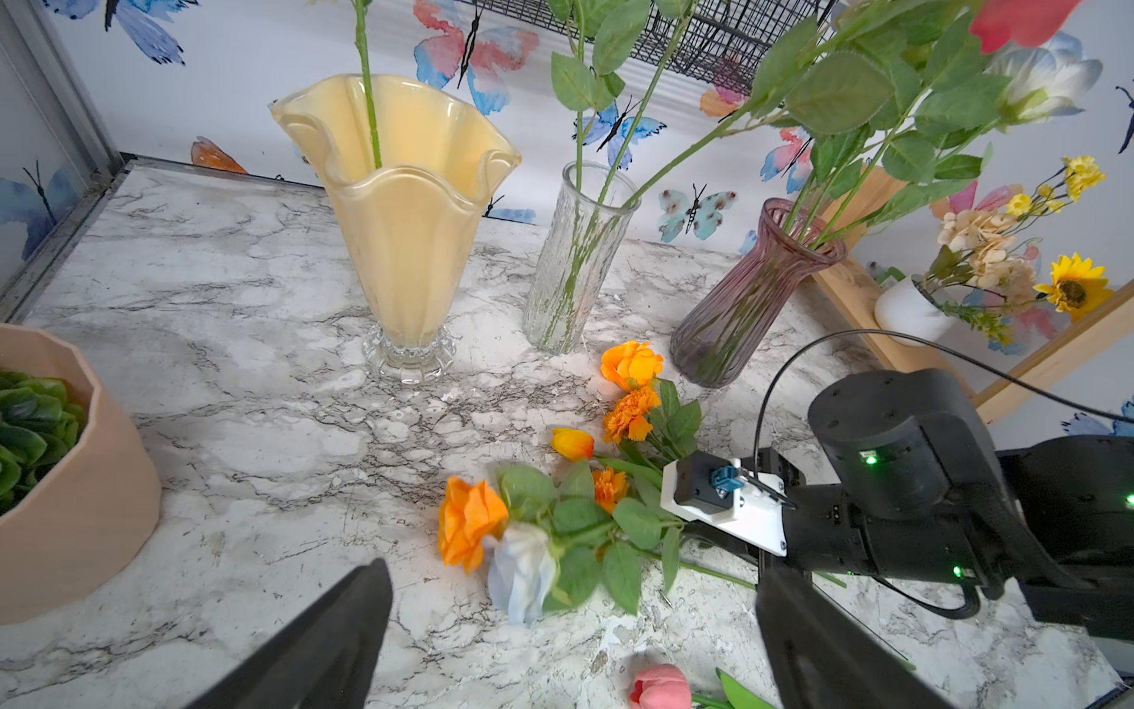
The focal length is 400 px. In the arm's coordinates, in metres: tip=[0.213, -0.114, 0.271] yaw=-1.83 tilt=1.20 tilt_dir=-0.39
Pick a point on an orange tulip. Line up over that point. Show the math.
Orange tulip: pixel (571, 443)
Where the gripper would land: (460, 681)
Error right in the picture: about 0.071 m
Error up in the picture: about 0.171 m
Picture right, in the arm's axes = (cos(yaw), sin(yaw)) = (cos(-1.83), sin(-1.83)) = (-0.256, -0.967)
Picture up, in the arm's axes = (-sin(yaw), cos(yaw)) = (0.967, -0.256)
Move = error right * picture right + error up * picture up = 0.071 * (-0.256, -0.967) + 0.171 * (0.967, -0.256) = (0.147, -0.112) m
Target = tip + move = (0.213, -0.114) + (0.147, -0.112) = (0.360, -0.226) m
Length of the move = sqrt(0.147^2 + (-0.112)^2) = 0.185 m
Already lined up (within 0.02 m)? 0.185 >= 0.02, so no
